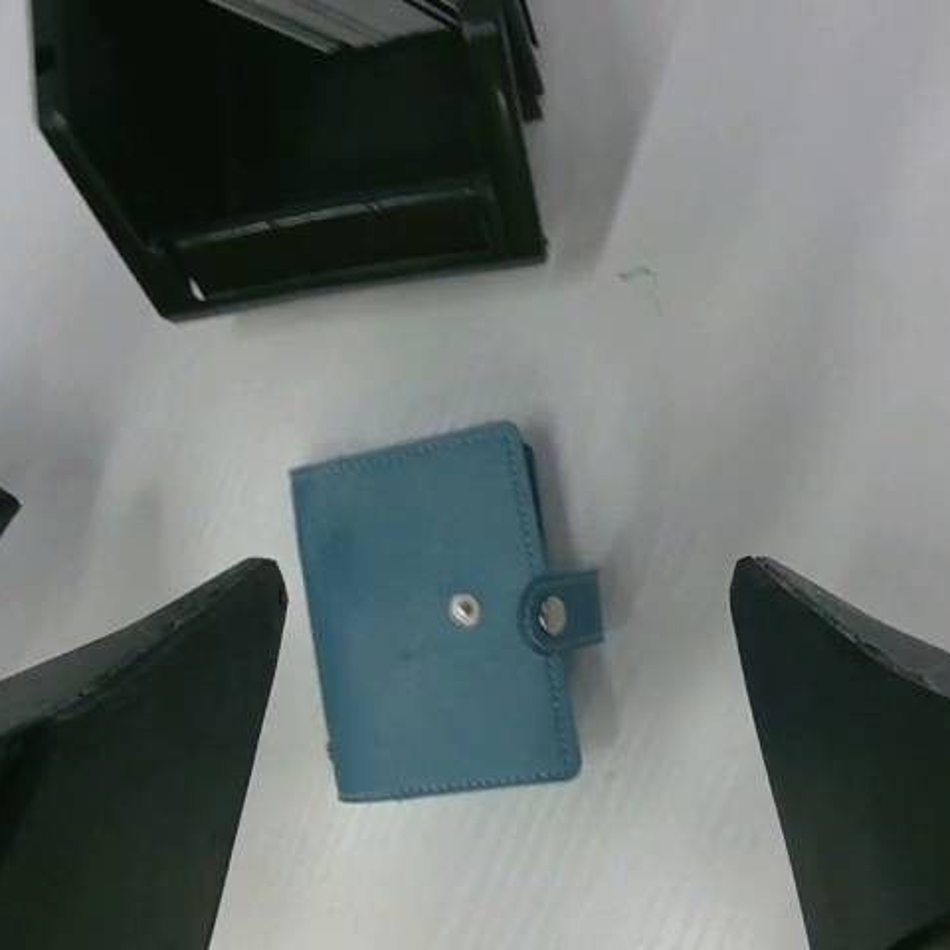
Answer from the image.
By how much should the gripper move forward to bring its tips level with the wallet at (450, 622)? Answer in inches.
Around 1.7 inches forward.
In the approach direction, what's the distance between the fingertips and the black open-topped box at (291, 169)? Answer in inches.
7.0 inches.
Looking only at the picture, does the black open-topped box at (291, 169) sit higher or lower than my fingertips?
In the picture, the black open-topped box at (291, 169) appears higher than the fingertips.
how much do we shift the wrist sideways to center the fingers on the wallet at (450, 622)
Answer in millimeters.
It's 16 millimeters to the left.
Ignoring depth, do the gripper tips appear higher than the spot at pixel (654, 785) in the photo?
Yep.
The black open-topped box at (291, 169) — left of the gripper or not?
Yep
